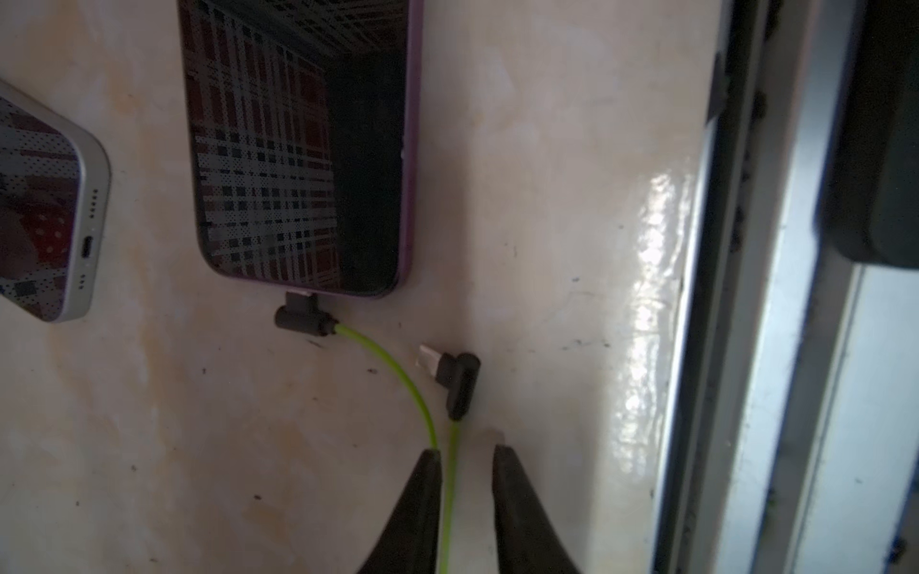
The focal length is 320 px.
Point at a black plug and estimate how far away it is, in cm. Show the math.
Position in the image: (301, 317)
Endpoints: (280, 307), (337, 320)
Span in pixels = sqrt((337 - 280)^2 + (320 - 307)^2) = 58 px
True span: about 2.0 cm
Distance from the camera = focal length * true span / span in pixels = 320 * 2.0 / 58 = 11.0 cm
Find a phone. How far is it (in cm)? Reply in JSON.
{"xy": [301, 74], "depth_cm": 9.1}
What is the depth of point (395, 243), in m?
0.093
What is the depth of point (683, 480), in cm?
9.8
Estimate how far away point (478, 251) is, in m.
0.093
